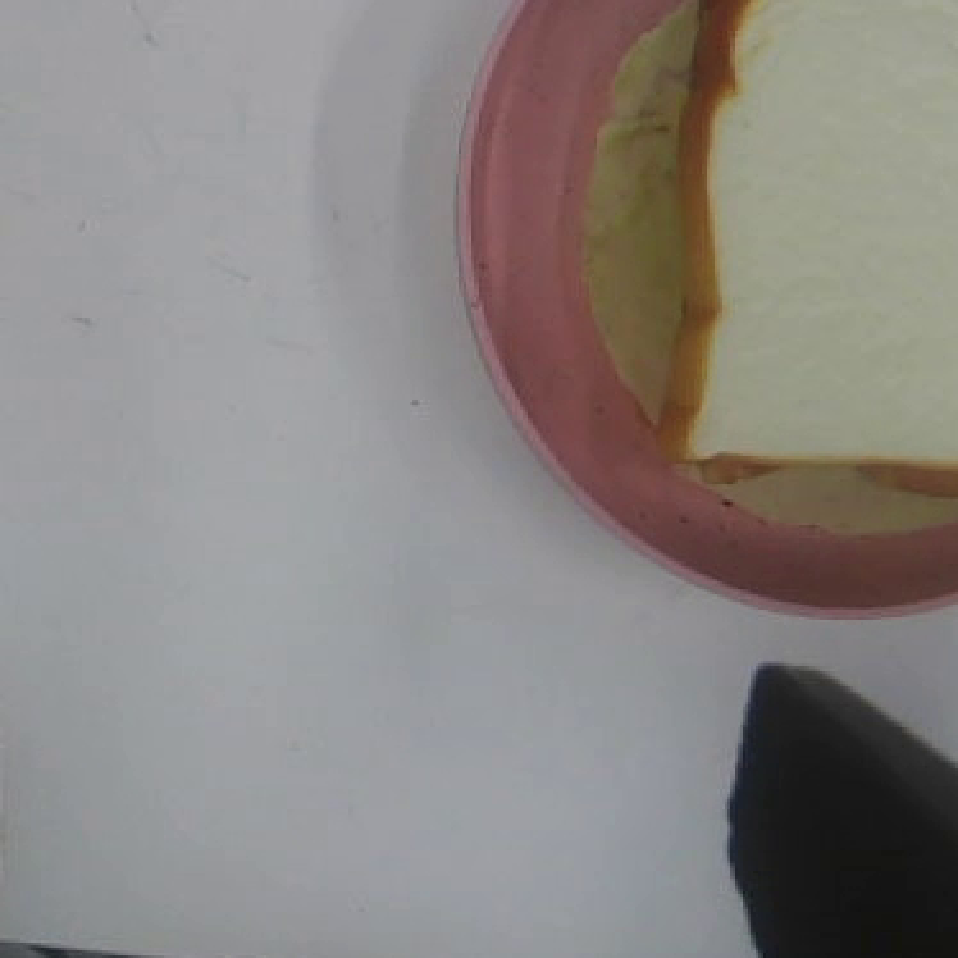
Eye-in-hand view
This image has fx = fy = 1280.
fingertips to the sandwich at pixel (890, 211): 26 cm
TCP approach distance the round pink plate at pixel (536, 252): 25 cm
